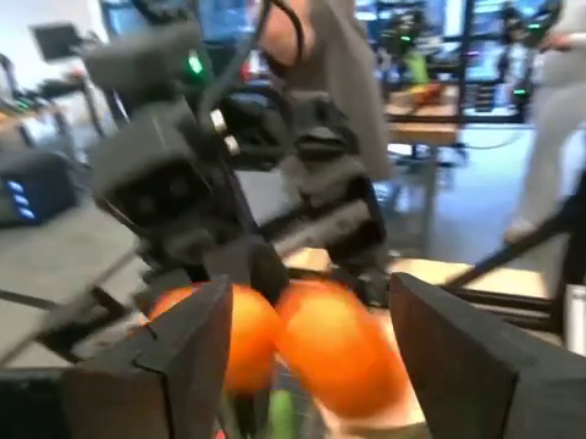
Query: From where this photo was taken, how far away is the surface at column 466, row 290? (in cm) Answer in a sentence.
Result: The picture puts the surface at column 466, row 290 at a depth of 80.3 centimeters.
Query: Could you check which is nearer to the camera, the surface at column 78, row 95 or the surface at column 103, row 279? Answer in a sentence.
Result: Out of the surface at column 78, row 95 and the surface at column 103, row 279, closest to the camera is the surface at column 103, row 279.
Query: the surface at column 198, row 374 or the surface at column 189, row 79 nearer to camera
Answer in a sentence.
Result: For the surface at column 198, row 374 versus the surface at column 189, row 79, closer to the camera is the surface at column 198, row 374.
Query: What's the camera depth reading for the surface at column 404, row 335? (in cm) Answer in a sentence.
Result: In camera coordinates, the surface at column 404, row 335 has a depth of 9.7 centimeters.
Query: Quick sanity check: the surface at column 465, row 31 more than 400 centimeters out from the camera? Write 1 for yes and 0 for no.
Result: 0
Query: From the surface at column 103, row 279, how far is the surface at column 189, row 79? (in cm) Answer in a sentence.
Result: The 3D distance between the surface at column 103, row 279 and the surface at column 189, row 79 comes to 258.6 centimeters.
